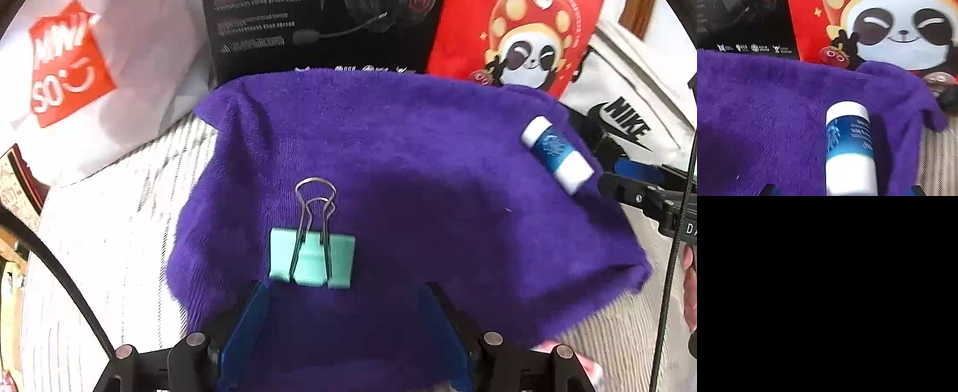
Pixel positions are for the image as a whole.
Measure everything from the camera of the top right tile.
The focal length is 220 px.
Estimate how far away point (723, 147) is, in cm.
19.5
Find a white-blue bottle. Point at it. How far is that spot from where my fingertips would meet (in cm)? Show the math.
Where the fingertips would meet: pixel (844, 192), depth ≈ 12.9 cm
White-blue bottle: pixel (849, 155), depth ≈ 14.9 cm
Forward = object depth - fingertip depth = 14.9 - 12.9 = 2.0 cm
Right of the fingertips ≈ 0.3 cm
Down from the fingertips ≈ -2.0 cm
Distance = √(forward² + right² + down²) = √(2.0² + 0.3² + (-2.0)²) = 2.8 cm
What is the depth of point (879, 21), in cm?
17.9
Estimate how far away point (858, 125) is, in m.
0.164
